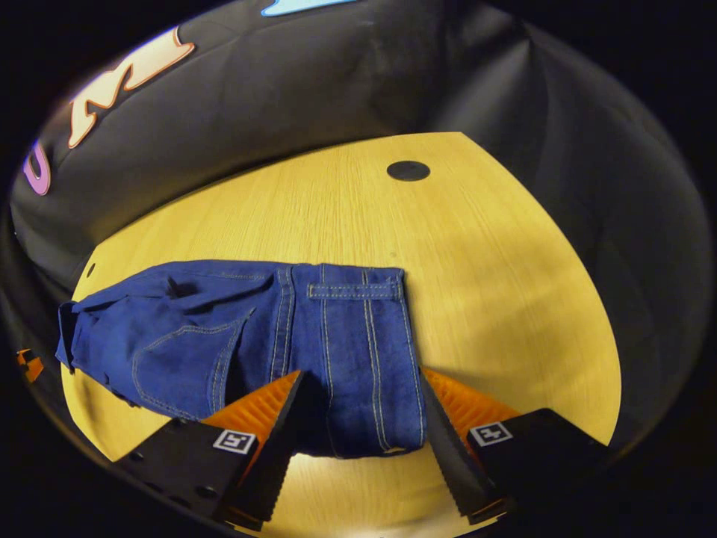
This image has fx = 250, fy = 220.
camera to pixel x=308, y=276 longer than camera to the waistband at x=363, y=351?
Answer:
yes
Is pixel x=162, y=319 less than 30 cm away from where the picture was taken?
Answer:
yes
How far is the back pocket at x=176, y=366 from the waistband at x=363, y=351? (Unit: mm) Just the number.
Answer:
155
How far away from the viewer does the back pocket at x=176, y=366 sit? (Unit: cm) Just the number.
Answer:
13.7
